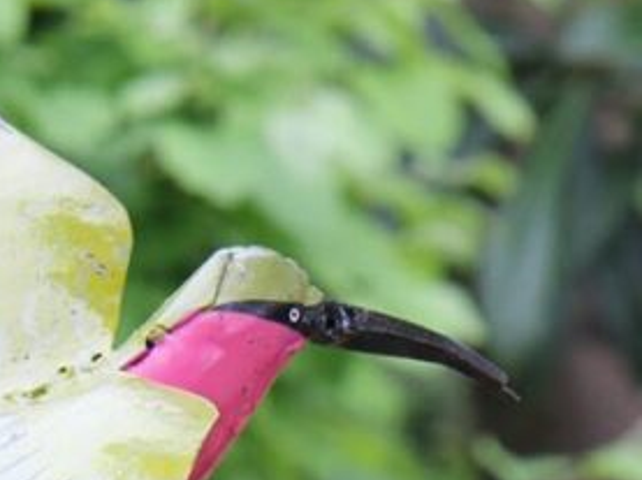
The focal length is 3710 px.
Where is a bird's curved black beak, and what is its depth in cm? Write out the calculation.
Pixel: (383, 337)
Edge pixels: (246, 302), (518, 395)
Apparent size = √((518 - 246)² + (395 - 302)²) = 287 px
Actual size ≈ 8.1 cm
Depth = focal length · actual size / apparent size = 3710 · 8.1 / 287 = 104.7 cm
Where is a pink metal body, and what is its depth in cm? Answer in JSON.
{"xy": [170, 362], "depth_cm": 102.8}
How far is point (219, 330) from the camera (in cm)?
103.1
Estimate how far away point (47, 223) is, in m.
1.073
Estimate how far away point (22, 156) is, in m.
1.083
